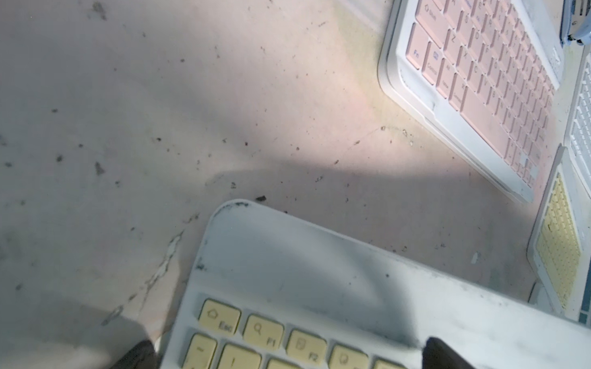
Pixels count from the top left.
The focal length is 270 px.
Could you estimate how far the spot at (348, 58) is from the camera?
about 0.131 m
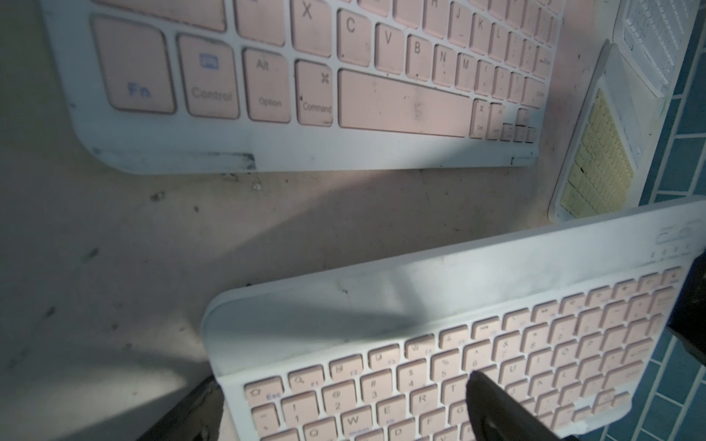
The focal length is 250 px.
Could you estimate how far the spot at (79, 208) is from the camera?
about 0.064 m
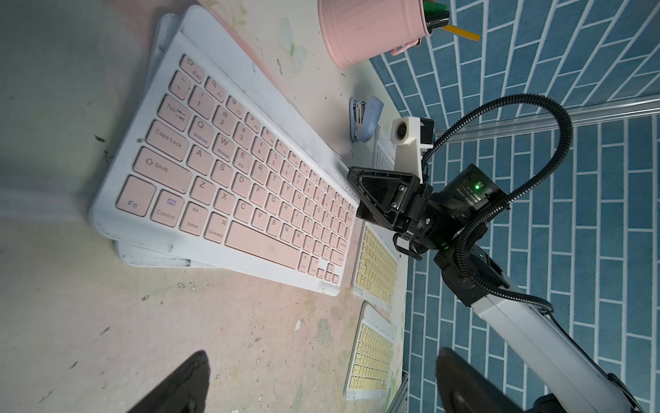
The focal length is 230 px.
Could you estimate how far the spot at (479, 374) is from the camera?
about 0.077 m
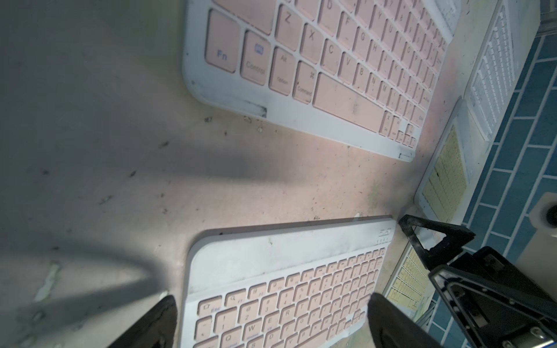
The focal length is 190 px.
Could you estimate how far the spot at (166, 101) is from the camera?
about 0.080 m
